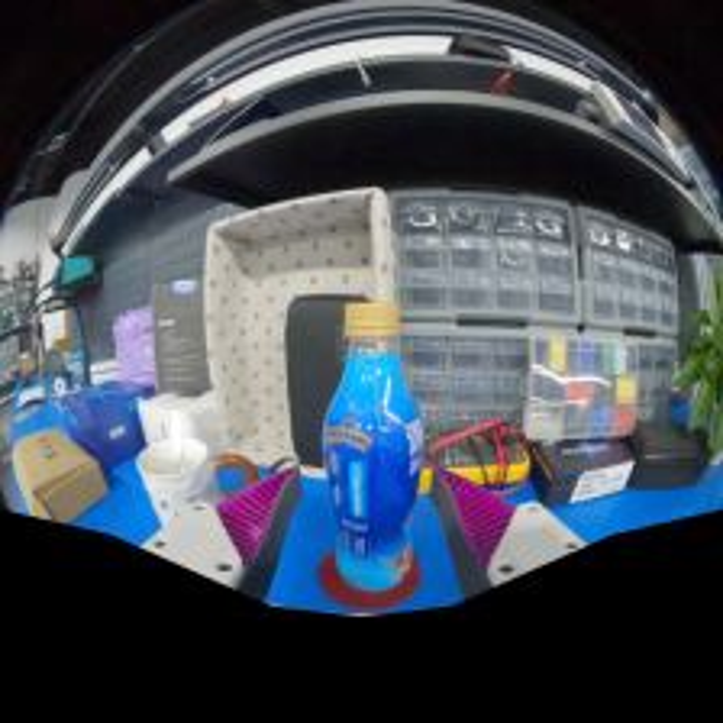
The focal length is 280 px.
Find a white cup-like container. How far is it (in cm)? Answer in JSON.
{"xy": [172, 485], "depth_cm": 18.0}
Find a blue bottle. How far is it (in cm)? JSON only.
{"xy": [372, 427], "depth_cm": 14.1}
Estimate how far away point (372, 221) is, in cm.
27.5
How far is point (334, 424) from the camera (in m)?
0.15
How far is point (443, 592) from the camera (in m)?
0.16
